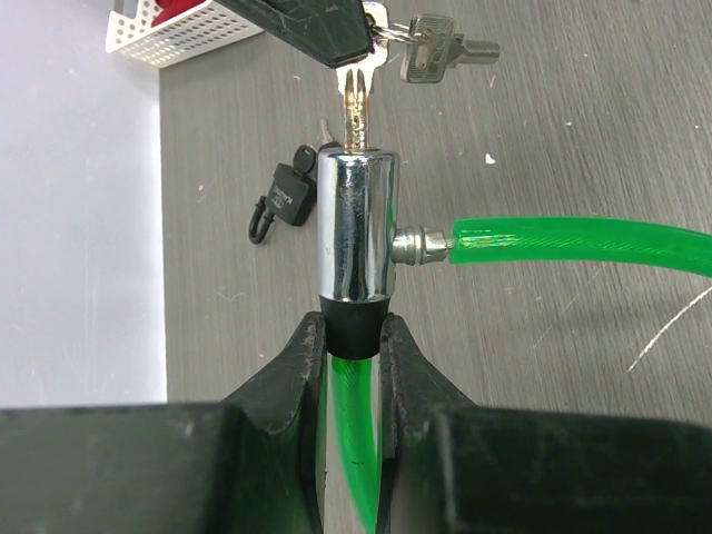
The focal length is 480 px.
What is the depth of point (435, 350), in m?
0.397
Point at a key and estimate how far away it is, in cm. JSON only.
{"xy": [443, 50], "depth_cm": 13.3}
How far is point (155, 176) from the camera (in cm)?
74.6
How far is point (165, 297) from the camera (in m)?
0.690
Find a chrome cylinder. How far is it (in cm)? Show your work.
Position in the image: (357, 175)
Endpoints: (353, 302), (359, 153)
Size in the image = sqrt((359 - 353)**2 + (302 - 153)**2) = 149 px
Physical size ~ 3.8 cm
Distance from the camera = focal length * physical size / size in the image = 480 * 3.8 / 149 = 12.2 cm
